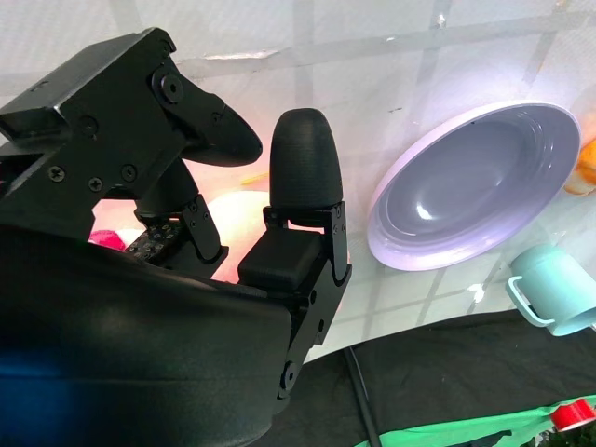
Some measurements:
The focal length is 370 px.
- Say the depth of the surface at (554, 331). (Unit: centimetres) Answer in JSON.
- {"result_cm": 42}
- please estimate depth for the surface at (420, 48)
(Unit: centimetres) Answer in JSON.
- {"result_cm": 24}
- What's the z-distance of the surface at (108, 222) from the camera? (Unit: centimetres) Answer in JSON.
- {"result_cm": 27}
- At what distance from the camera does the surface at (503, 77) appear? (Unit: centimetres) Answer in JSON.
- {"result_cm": 27}
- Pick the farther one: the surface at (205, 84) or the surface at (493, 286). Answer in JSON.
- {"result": "surface at (493, 286)"}
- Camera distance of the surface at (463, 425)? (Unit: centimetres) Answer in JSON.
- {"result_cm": 83}
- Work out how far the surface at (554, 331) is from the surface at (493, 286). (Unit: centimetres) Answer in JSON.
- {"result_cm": 12}
